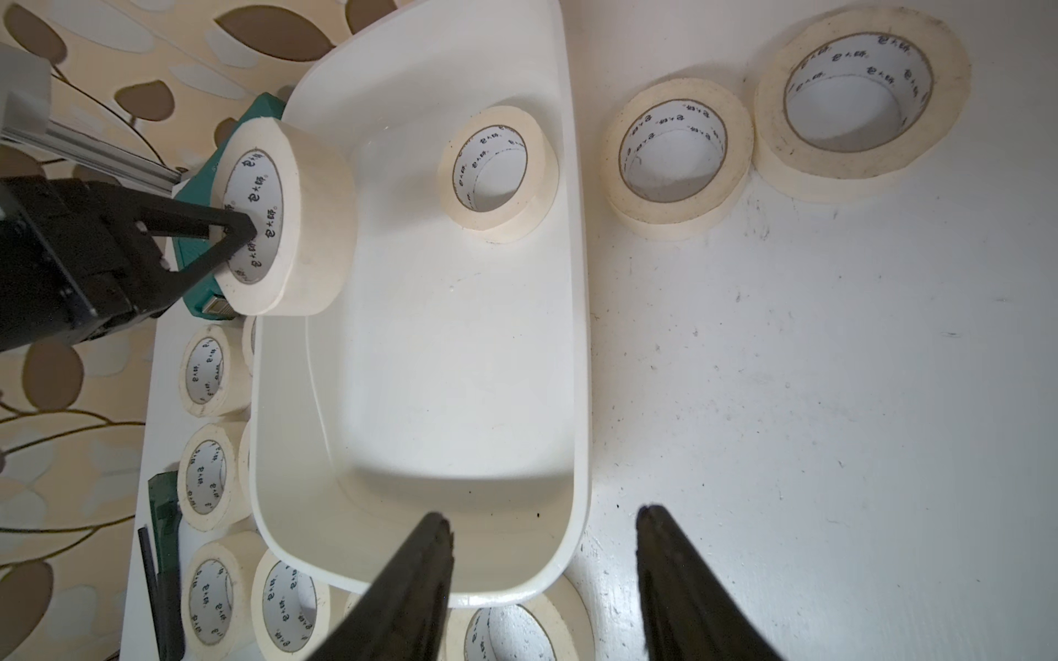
If someone viewed this photo upside down, would the roll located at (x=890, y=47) look lower than the art tape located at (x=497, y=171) to them?
yes
If the roll were stacked directly on top of the art tape, which way would the roll have to shift sideways in the image: right or left?
left
If this image were shown on a transparent display and viewed from its front, is the roll to the left or right of the art tape?
right
